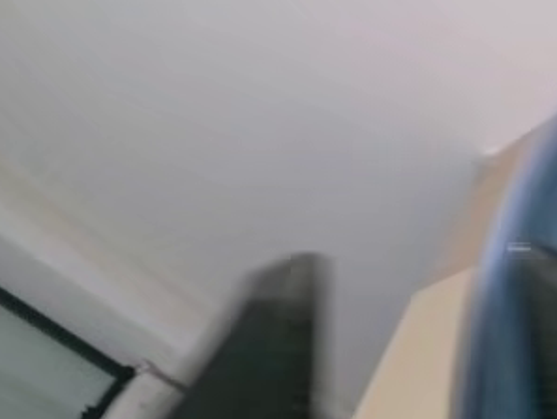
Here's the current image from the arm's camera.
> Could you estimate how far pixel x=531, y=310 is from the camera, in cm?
~8.1cm
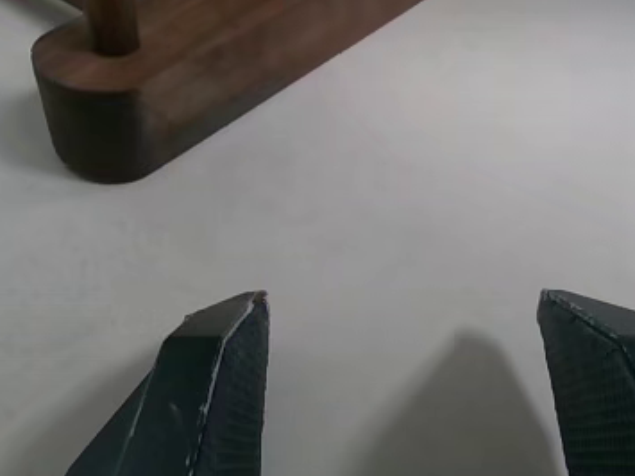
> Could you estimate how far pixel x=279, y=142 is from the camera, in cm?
~14.4cm
